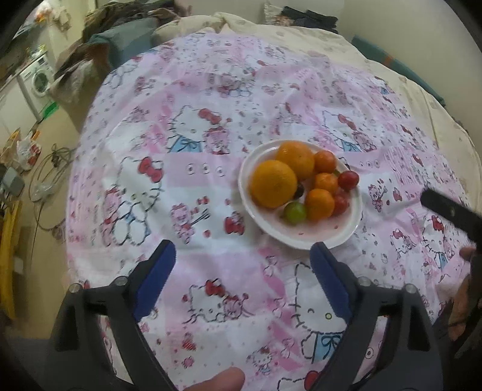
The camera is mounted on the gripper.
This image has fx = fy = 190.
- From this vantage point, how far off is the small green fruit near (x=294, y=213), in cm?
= 24.0
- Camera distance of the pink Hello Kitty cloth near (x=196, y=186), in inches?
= 9.8
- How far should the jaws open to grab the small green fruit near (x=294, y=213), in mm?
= 36
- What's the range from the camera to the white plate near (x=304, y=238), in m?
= 0.234
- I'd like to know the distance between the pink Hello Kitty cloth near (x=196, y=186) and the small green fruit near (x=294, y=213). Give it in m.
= 0.138
